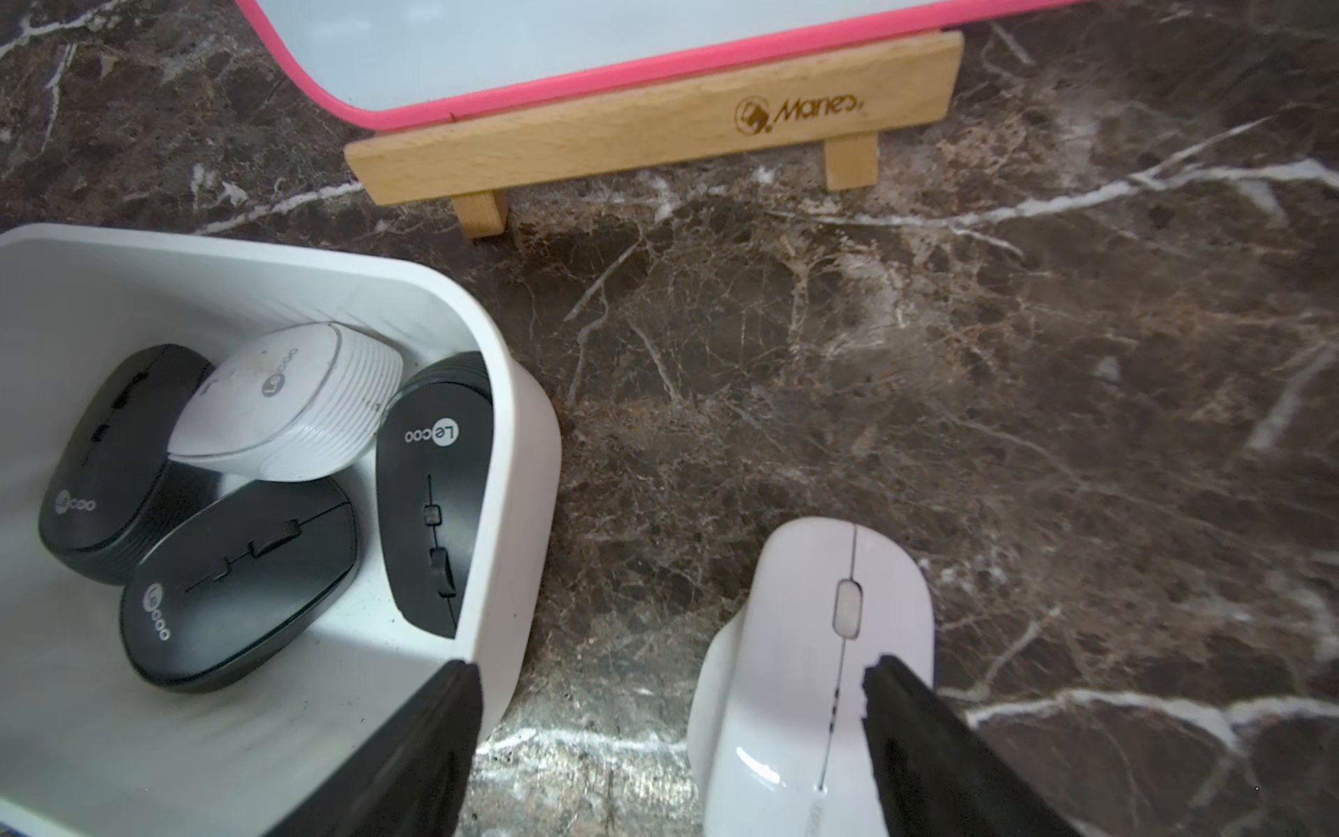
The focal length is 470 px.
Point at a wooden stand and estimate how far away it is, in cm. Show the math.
Position in the image: (651, 137)
Edge pixels: (381, 205), (950, 99)
Size in pixels = √((950 − 381)² + (205 − 99)²) = 579 px
Physical size ≈ 18.9 cm
Depth = focal length × physical size ÷ size in pixels = 470 × 18.9 ÷ 579 = 15.3 cm
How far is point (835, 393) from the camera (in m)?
0.176
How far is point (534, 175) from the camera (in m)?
0.159
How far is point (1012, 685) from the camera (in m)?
0.151
